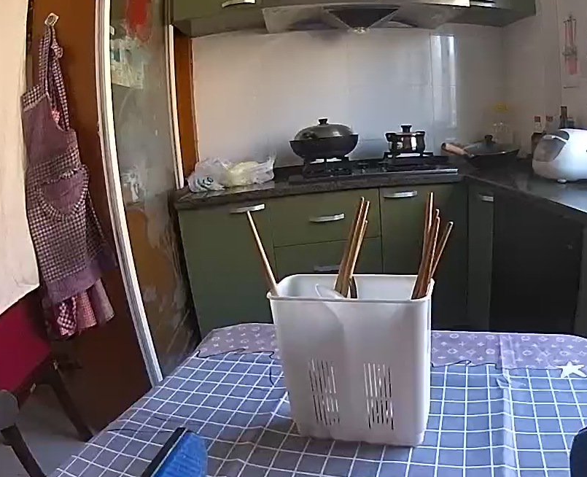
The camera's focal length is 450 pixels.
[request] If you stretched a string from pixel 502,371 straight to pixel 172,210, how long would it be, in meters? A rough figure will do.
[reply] That's roughly 1.70 m.
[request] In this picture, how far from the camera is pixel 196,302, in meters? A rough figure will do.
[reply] 2.04 m from the camera.
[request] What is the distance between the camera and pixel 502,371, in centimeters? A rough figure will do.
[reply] It's roughly 49 cm from the lens.
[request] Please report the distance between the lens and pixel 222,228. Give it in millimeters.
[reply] The camera is 1955 mm from pixel 222,228.
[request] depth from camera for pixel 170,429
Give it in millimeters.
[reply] Maybe 480 mm.
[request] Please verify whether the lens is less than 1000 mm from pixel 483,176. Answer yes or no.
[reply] No.
